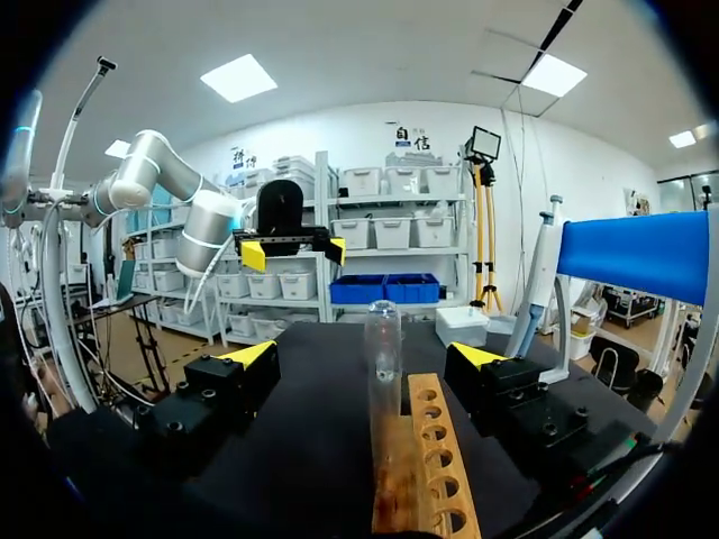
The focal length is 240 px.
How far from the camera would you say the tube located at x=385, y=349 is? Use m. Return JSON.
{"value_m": 0.12}
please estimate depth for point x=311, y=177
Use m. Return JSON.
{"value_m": 2.09}
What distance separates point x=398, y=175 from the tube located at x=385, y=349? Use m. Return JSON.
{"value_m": 1.84}
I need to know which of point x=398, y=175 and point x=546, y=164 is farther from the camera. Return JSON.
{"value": "point x=546, y=164"}
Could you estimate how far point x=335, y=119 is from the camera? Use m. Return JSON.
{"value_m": 2.31}
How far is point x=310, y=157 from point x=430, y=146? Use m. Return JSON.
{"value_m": 1.30}
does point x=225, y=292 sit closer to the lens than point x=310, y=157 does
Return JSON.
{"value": true}
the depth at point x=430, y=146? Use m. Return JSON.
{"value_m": 2.22}
